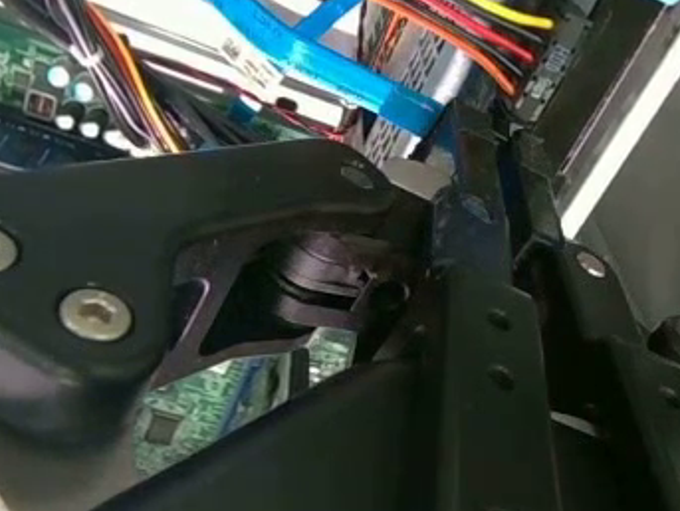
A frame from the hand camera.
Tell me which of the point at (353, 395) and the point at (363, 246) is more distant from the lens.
The point at (363, 246).

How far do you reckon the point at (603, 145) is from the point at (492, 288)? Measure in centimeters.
8.1 centimeters.

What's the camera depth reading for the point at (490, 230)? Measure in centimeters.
11.8 centimeters.

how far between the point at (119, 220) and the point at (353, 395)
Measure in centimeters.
3.1 centimeters.

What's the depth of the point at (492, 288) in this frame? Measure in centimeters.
9.9 centimeters.

